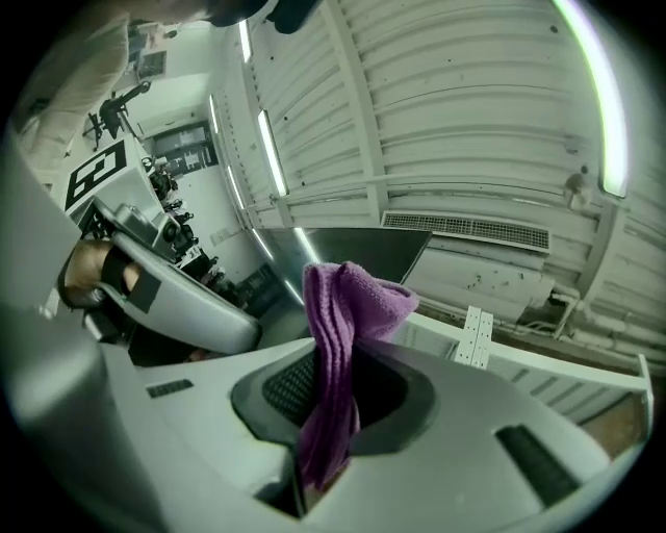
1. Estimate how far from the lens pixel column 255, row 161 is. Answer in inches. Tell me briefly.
Pixel column 255, row 161 appears at a camera distance of 114.2 inches.
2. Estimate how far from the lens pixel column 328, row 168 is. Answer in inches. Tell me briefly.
Pixel column 328, row 168 appears at a camera distance of 69.3 inches.
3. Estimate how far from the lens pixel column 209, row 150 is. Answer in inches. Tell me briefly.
Pixel column 209, row 150 appears at a camera distance of 148.6 inches.
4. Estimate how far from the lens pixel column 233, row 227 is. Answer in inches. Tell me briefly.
Pixel column 233, row 227 appears at a camera distance of 193.0 inches.
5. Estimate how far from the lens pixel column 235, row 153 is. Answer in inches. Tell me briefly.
Pixel column 235, row 153 appears at a camera distance of 132.0 inches.
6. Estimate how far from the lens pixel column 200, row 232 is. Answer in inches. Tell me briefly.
Pixel column 200, row 232 appears at a camera distance of 162.7 inches.
